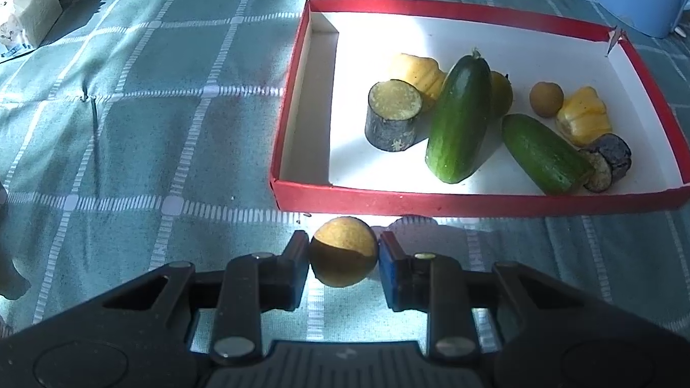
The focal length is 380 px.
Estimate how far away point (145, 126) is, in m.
0.253
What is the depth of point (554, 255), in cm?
20.1
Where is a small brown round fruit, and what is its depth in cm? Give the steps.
Pixel: (345, 245)
Edge pixels: (331, 219), (354, 283)
Apparent span = sqrt((354 - 331)**2 + (283 - 219)**2) = 68 px
True span ~ 2.7 cm
Distance = focal length * true span / apparent span = 380 * 2.7 / 68 = 15.1 cm
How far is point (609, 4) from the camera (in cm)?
40.0
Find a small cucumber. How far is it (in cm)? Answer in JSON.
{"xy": [550, 160], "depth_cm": 20.8}
